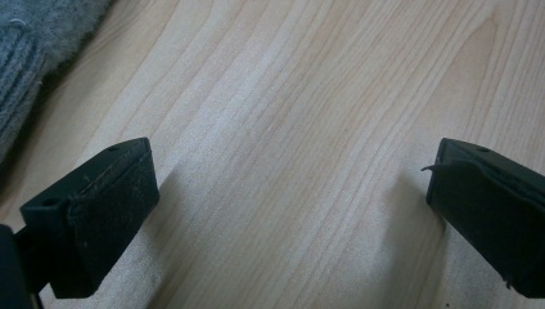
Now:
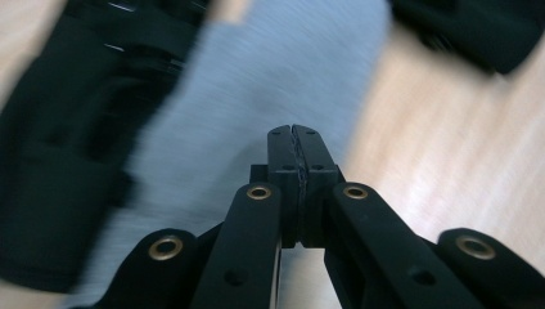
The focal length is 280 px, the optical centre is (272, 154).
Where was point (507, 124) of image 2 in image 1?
out of view
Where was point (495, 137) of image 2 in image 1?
out of view
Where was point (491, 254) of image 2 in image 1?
on the gripper
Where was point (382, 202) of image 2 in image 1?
on the gripper
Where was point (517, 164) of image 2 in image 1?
out of view
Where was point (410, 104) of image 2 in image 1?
out of view
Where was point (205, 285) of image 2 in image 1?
on the gripper
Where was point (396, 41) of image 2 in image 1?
out of view
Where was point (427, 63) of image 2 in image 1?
out of view
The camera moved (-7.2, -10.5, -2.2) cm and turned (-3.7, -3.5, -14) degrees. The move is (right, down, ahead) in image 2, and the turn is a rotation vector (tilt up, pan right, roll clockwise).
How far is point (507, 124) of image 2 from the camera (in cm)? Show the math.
Same point in image 1: out of view, so can't triangulate
Depth ~ 16.4 cm
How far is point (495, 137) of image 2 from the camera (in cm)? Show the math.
Same point in image 1: out of view, so can't triangulate
Depth ~ 16.1 cm
